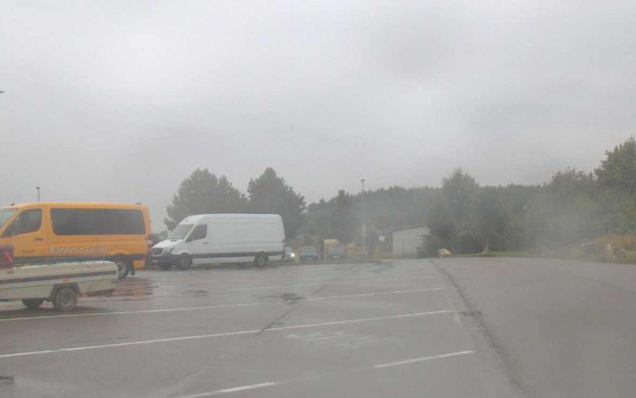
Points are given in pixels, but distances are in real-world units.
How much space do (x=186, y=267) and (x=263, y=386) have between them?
33.3 metres

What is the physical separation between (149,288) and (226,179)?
20872 millimetres

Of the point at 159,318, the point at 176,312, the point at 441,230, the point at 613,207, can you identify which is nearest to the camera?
the point at 159,318

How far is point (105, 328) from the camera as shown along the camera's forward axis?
12.7 metres

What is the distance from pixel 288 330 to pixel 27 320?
4.66 m

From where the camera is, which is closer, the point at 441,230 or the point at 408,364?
the point at 408,364

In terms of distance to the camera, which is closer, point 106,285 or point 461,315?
point 461,315

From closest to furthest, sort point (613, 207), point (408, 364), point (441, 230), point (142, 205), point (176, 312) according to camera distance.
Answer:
point (408, 364)
point (176, 312)
point (142, 205)
point (613, 207)
point (441, 230)

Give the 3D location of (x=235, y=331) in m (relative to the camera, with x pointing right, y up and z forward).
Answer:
(-1.16, -1.78, 12.31)

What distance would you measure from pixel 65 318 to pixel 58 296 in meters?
1.12

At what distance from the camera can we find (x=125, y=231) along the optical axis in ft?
90.5

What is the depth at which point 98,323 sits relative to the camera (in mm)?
13454

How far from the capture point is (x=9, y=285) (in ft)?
47.5

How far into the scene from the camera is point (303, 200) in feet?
172

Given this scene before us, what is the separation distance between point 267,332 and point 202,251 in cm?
2970

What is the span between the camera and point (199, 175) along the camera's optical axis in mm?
47924

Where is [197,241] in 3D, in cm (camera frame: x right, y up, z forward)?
(-568, -191, 4139)

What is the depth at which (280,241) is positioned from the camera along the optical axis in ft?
145

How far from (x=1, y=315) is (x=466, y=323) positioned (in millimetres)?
7637

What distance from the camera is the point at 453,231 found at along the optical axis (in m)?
77.3

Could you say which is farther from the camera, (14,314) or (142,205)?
(142,205)

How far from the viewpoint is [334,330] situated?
40.8ft

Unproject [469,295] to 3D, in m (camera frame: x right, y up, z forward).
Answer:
(3.11, -1.89, 17.59)
